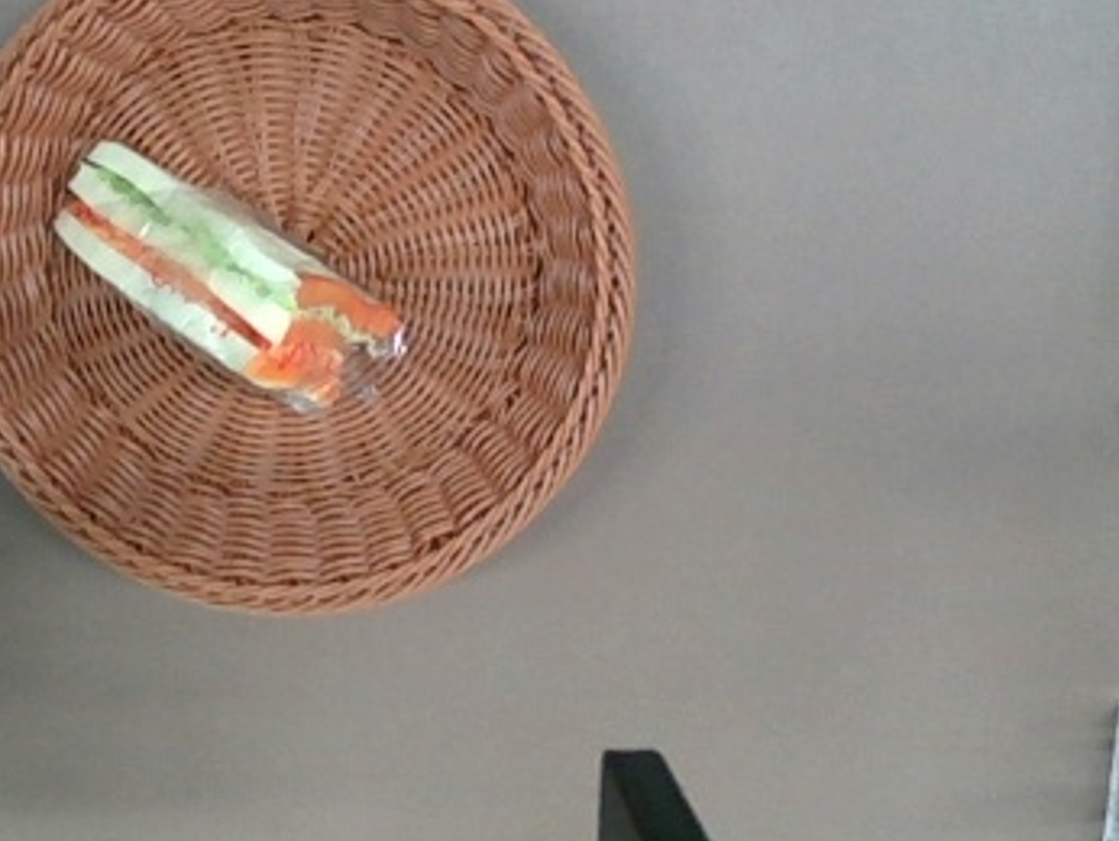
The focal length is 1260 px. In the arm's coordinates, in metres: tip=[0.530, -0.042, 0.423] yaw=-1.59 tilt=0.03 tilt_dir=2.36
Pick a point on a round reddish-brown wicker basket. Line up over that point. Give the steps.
Round reddish-brown wicker basket: pixel (33, 418)
Going straight down, the gripper lands at: (398, 295)
Error right in the picture ≈ -0.159 m
Error up in the picture ≈ -0.049 m
Picture right, in the arm's axes = (cos(yaw), sin(yaw)) = (cos(-1.59), sin(-1.59)) = (-0.019, -1.000)
Picture up, in the arm's axes = (-sin(yaw), cos(yaw)) = (1.000, -0.019)
Move = error right * picture right + error up * picture up = -0.159 * (-0.019, -1.000) + (-0.049) * (1.000, -0.019) = (-0.046, 0.160) m
New position = tip + move = (0.530, -0.042) + (-0.046, 0.160) = (0.484, 0.118) m
Length of the move = sqrt((-0.046)^2 + 0.160^2) = 0.166 m
Lined up already (within 0.02 m)? 0.166 >= 0.02, so no
